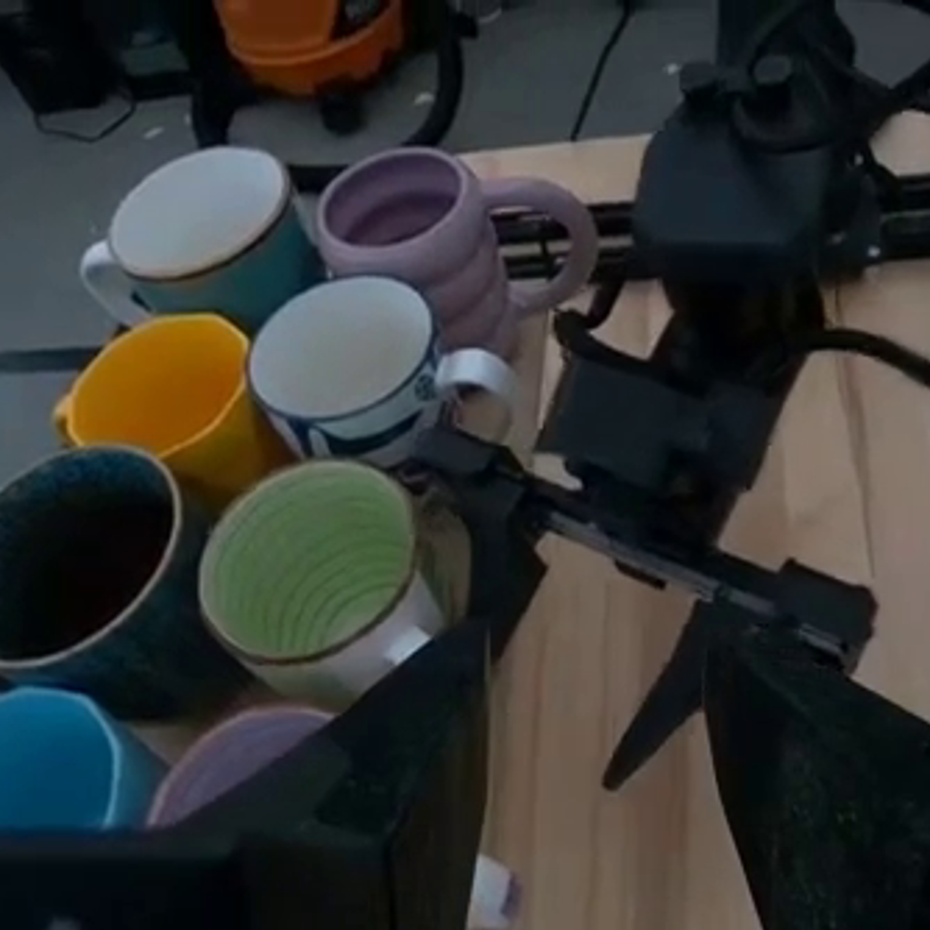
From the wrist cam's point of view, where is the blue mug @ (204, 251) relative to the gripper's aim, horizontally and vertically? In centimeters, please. Approximately 16.0cm left and 2.6cm up.
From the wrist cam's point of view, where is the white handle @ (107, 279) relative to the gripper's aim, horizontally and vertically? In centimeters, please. Approximately 22.8cm left and 0.9cm up.
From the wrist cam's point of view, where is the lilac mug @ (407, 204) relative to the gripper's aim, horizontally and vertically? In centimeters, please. Approximately 7.3cm left and 4.5cm up.
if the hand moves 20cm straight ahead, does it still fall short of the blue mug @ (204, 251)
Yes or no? yes
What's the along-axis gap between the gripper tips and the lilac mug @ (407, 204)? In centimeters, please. Still 38.6cm.
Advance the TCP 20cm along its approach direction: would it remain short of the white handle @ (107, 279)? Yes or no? yes
